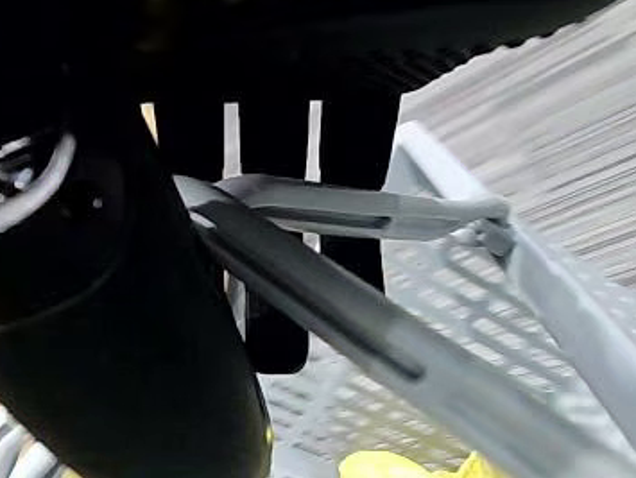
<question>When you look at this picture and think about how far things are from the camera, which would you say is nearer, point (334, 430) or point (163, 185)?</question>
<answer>point (163, 185)</answer>
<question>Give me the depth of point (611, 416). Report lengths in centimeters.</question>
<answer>15.7 centimeters</answer>
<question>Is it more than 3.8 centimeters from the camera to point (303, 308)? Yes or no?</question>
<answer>yes</answer>
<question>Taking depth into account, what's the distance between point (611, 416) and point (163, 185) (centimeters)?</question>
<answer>14.7 centimeters</answer>
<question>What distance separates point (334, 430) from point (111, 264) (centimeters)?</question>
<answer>30.3 centimeters</answer>
